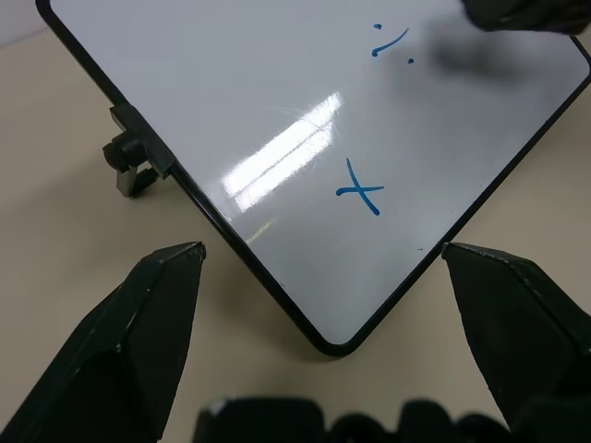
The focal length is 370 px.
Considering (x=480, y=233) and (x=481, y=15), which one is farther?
(x=480, y=233)

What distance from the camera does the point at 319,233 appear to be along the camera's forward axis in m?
0.164

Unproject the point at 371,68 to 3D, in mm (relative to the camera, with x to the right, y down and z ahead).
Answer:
(41, -83, 194)

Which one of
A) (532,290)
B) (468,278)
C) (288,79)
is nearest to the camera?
(532,290)

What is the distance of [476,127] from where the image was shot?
0.209 meters

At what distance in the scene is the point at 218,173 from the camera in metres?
0.156

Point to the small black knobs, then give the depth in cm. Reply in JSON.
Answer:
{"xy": [129, 162], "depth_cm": 14.5}

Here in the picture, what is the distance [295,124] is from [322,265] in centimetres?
6.7

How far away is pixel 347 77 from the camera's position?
18.7 centimetres

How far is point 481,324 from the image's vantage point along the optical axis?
0.085 m

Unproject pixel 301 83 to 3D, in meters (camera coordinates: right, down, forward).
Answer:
(0.003, -0.069, 0.178)

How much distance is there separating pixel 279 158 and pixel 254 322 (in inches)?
3.05

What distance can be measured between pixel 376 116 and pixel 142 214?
0.153m

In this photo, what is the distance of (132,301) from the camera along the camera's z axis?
0.217ft

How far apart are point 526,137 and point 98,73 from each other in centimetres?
23.6

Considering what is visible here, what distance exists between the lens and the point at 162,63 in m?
0.159

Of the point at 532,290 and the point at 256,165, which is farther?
the point at 256,165

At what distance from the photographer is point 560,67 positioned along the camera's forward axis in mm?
248
